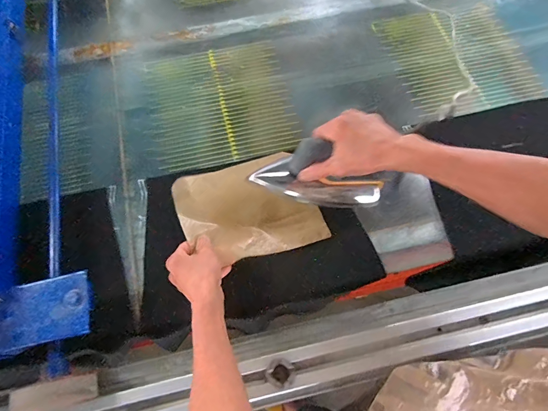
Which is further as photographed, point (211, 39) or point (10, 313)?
point (211, 39)

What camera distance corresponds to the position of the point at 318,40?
75.0cm

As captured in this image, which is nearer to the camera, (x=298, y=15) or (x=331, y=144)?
(x=331, y=144)

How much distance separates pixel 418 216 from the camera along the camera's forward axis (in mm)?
606

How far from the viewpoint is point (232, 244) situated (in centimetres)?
54.1

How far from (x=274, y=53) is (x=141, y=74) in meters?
0.291

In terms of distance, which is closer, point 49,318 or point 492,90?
point 49,318

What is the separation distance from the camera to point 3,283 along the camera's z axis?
46.0 centimetres

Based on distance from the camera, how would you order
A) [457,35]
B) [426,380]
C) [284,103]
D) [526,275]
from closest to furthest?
1. [426,380]
2. [526,275]
3. [284,103]
4. [457,35]

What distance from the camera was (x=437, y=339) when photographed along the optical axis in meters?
0.522

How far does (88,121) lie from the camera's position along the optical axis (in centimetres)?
65.2

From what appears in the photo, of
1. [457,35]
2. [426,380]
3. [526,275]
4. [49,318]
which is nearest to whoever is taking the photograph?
[426,380]

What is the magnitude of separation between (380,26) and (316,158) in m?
0.492

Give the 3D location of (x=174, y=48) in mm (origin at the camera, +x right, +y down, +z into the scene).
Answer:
(-223, -348, 735)

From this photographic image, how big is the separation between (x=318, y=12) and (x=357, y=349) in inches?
28.44

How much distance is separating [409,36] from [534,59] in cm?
25.9

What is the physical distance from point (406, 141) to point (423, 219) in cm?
23.5

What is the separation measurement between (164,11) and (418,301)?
2.730ft

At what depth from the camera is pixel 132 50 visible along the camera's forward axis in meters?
0.732

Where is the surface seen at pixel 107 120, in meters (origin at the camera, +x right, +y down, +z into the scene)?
(-0.337, -0.171, 0.658)

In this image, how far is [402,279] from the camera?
22.37 inches

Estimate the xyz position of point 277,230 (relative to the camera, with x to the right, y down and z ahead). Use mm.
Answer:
(4, 41, 565)

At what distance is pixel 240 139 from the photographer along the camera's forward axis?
2.110ft
